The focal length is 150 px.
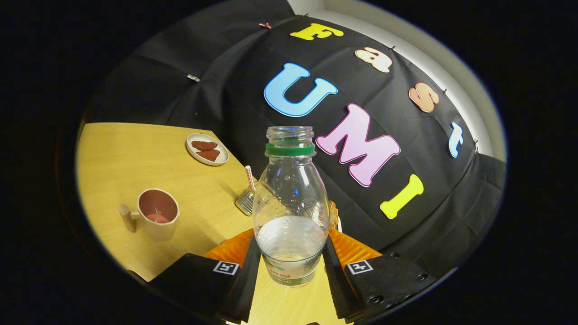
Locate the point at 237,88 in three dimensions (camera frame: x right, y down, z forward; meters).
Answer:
(-0.324, -0.542, 0.708)

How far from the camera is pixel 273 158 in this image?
3.72 inches

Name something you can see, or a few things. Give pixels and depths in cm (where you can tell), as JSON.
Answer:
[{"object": "bare wooden counter", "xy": [135, 153]}, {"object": "white room wall", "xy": [406, 31]}, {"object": "bottle", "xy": [291, 203], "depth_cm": 9.3}]

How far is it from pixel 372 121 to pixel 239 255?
73.6 centimetres

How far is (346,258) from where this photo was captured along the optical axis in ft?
0.26

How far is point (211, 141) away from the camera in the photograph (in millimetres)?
691

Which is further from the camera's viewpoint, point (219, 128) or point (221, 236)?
point (219, 128)

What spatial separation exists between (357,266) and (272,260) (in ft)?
0.22

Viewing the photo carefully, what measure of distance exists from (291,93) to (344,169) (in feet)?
1.63

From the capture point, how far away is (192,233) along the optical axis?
10.29 inches

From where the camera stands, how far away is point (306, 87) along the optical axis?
632 millimetres

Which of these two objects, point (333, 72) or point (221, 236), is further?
point (333, 72)

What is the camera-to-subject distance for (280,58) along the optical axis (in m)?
0.64

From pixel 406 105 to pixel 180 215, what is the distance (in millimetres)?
1075

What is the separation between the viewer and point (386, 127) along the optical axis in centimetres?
58.7

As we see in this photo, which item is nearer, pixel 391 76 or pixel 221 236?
pixel 221 236

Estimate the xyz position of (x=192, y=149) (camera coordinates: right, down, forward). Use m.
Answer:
(-0.422, -0.091, 0.515)

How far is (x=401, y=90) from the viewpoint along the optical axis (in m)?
0.54
